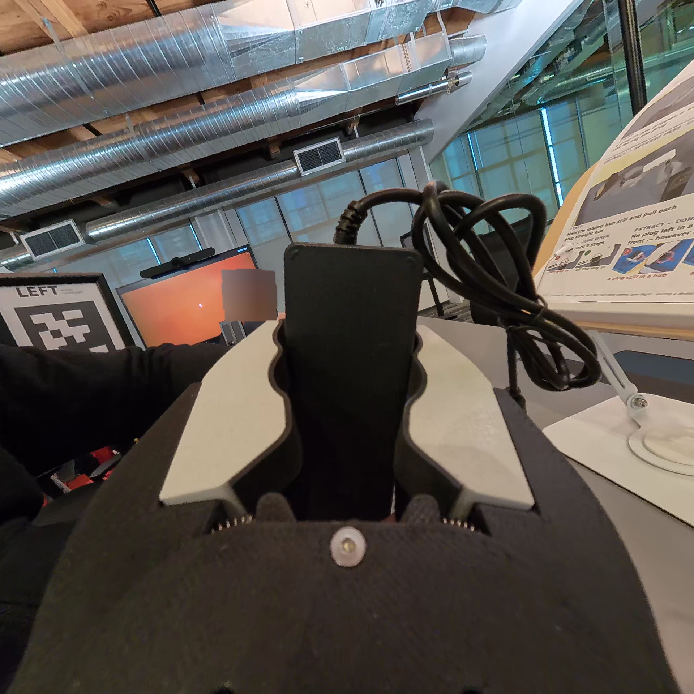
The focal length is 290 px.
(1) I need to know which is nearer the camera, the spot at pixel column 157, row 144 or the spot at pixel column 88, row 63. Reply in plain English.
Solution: The spot at pixel column 88, row 63 sits closer.
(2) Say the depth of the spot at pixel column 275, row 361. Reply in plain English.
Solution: Maybe 98 mm.
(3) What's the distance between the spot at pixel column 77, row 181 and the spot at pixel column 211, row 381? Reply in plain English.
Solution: Around 4030 mm, point to point.
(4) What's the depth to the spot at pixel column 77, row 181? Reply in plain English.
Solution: I'd say 2786 mm.
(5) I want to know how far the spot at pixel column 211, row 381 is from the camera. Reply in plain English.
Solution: About 90 mm from the camera.
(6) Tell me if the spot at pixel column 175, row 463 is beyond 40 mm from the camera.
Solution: yes
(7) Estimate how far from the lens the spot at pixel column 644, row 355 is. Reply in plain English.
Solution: Around 494 mm.
